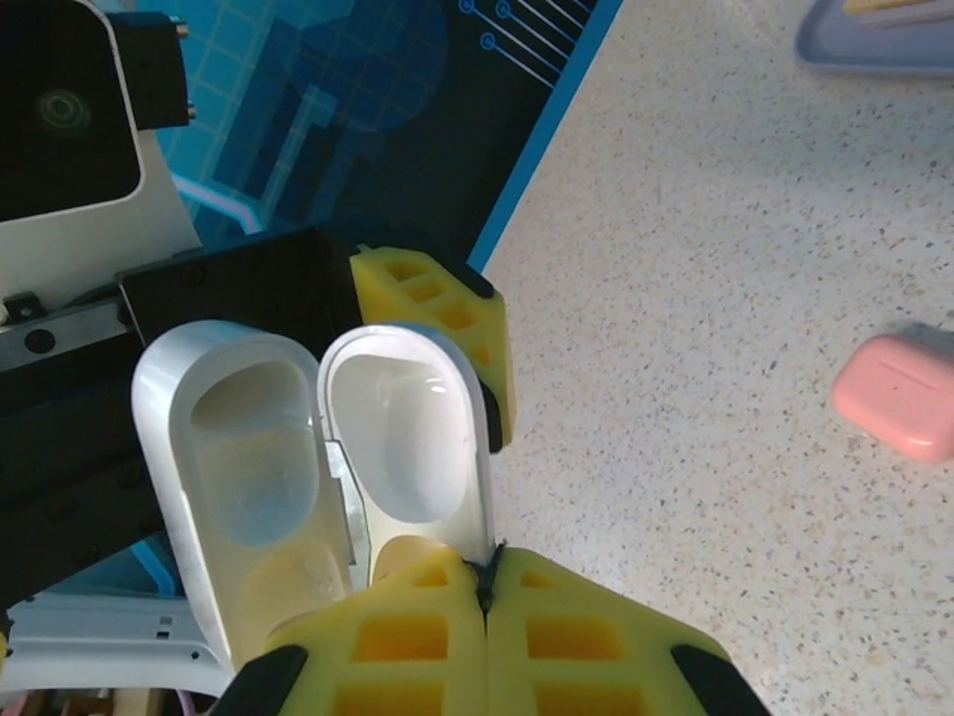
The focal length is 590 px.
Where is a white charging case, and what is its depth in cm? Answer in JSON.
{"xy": [236, 409], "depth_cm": 7.8}
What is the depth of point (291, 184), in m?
0.640
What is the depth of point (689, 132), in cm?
45.4
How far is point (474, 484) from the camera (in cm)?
7.6
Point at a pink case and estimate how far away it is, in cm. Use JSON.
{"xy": [892, 388], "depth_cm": 25.3}
